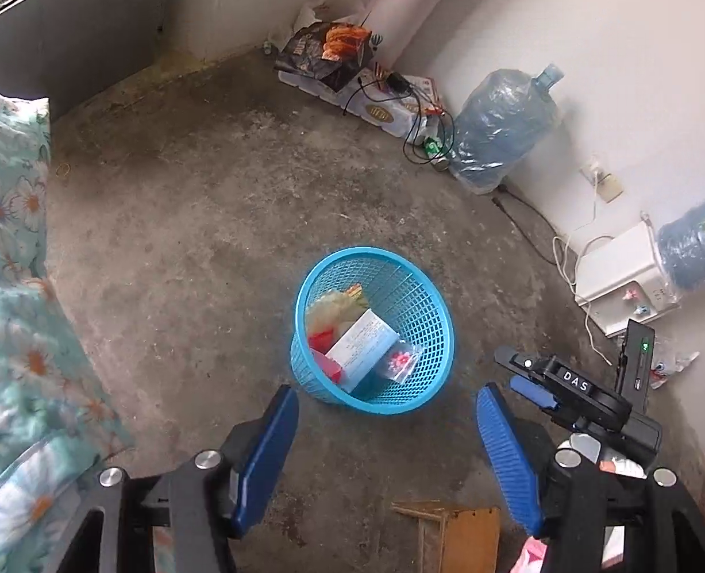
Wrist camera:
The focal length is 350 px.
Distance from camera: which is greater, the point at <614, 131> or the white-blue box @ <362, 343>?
The point at <614, 131>
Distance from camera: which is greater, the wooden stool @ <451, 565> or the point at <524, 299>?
The point at <524, 299>
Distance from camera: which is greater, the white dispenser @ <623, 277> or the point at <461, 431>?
The white dispenser @ <623, 277>
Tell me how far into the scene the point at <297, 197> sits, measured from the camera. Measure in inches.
31.8 in
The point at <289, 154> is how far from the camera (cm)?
85.3 cm
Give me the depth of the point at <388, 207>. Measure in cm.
91.1 cm
